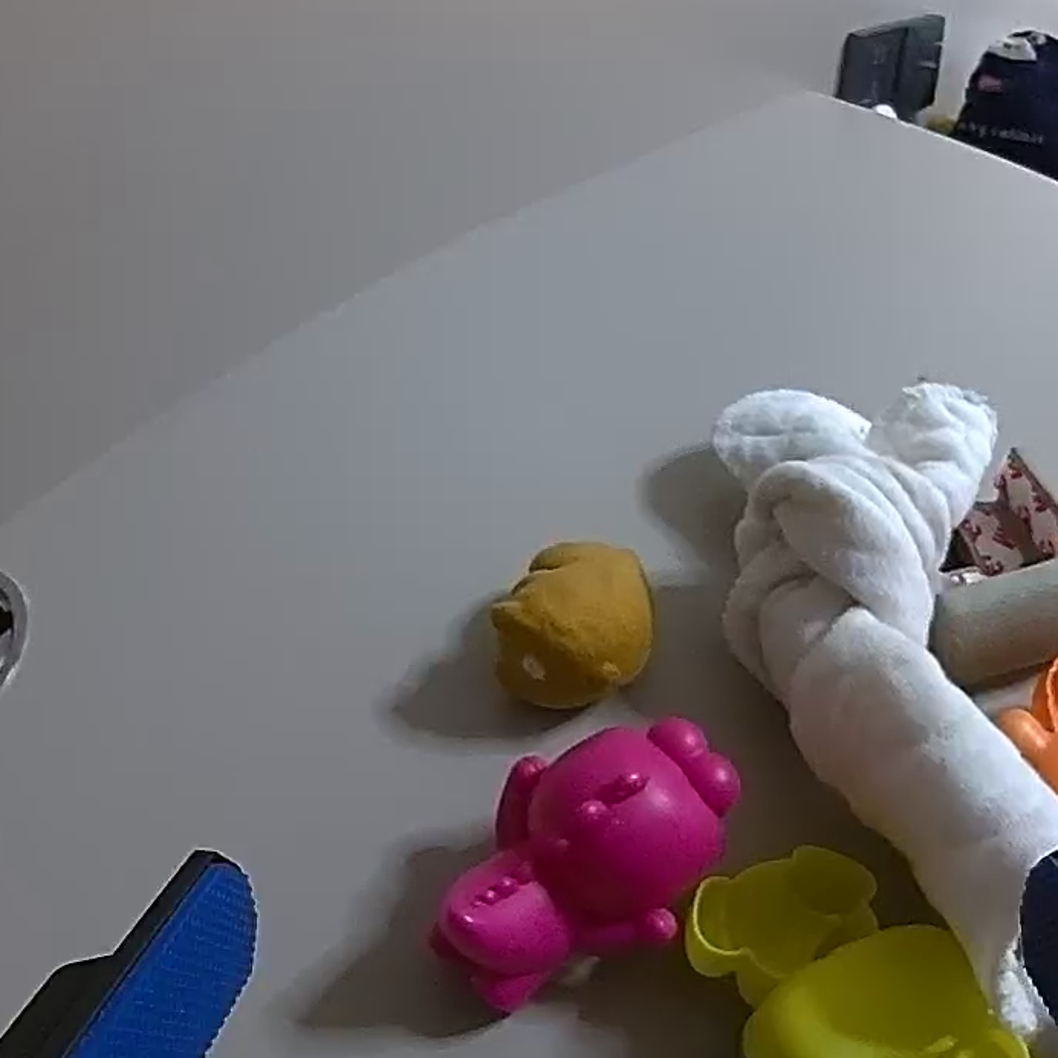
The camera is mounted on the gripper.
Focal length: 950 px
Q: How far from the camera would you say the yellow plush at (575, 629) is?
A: Roughly 21.1 centimetres.
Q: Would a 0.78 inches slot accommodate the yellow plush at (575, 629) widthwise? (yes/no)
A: No.
